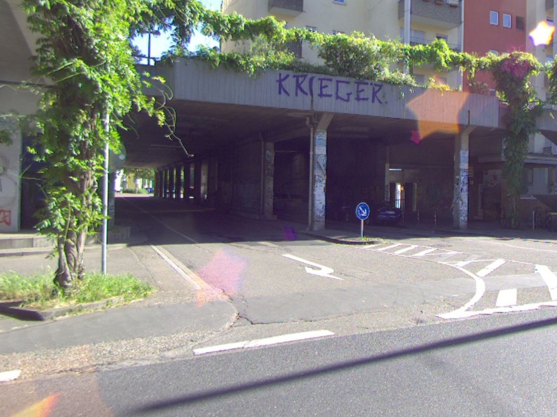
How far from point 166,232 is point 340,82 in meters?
9.12

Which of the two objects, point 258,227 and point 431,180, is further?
point 431,180

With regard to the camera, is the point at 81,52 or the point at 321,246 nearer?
the point at 81,52

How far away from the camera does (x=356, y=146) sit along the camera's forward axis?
34.8 metres

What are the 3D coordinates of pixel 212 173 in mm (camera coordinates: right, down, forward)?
(-5417, -2879, 44385)

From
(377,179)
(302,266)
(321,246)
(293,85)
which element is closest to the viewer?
(302,266)

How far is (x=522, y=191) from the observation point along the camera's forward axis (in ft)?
97.0

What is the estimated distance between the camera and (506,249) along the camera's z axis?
46.1 ft

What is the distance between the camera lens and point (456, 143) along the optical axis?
24.4 metres

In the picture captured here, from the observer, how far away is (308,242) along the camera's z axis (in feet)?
54.7

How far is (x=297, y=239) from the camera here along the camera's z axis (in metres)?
18.3

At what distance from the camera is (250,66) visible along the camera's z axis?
19712 millimetres

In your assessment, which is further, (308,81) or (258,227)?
(258,227)

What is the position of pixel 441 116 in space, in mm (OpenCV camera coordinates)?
(7494, -4071, 22619)

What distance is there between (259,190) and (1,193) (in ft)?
47.8

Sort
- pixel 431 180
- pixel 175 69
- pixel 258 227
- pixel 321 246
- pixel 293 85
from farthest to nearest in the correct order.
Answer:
pixel 431 180 > pixel 258 227 > pixel 293 85 > pixel 175 69 > pixel 321 246

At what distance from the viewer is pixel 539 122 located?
24278 millimetres

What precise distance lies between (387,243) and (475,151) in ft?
56.1

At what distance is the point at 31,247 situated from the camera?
14746 mm

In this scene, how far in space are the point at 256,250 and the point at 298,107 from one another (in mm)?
8444

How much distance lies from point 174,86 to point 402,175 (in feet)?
78.7

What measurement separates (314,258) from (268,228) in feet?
33.0

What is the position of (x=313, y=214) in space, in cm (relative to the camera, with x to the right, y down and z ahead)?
(157, 27, 2211)
